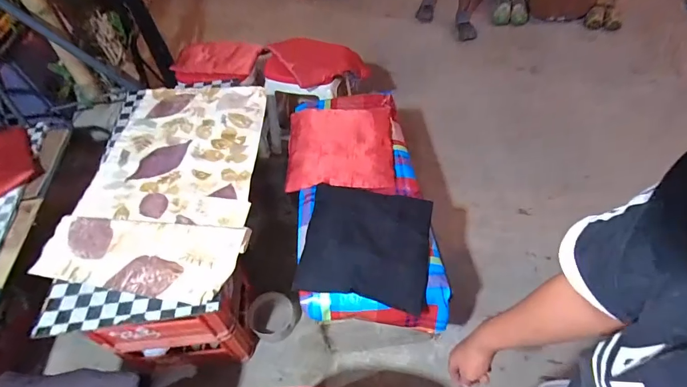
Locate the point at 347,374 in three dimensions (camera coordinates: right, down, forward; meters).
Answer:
(0.014, 0.600, 1.292)

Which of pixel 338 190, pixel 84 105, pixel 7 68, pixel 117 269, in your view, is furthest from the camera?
pixel 84 105

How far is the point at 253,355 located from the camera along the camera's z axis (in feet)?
4.316

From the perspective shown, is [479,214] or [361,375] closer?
[361,375]

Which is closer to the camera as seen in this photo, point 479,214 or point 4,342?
point 4,342

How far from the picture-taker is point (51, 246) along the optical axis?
101.9cm

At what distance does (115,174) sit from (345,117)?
28.89 inches

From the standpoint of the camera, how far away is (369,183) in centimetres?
123.3

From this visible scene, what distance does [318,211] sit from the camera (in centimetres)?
115.0

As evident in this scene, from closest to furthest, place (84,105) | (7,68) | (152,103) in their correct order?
1. (152,103)
2. (7,68)
3. (84,105)

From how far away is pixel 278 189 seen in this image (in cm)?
177.3

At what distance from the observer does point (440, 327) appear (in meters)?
1.080

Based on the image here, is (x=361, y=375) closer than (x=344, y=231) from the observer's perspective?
No

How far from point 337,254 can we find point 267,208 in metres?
0.705

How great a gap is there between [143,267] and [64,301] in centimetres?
19.0

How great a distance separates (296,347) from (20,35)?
1571 millimetres

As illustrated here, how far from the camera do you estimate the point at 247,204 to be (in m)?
1.122

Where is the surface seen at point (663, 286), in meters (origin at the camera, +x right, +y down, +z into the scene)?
(0.213, 0.062, 0.260)

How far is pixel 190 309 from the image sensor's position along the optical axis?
938 millimetres

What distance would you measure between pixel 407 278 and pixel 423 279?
4.3cm

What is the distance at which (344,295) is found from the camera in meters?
1.028

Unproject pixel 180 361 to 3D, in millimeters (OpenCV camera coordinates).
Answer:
(-535, 548, 1278)

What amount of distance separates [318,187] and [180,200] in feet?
1.323
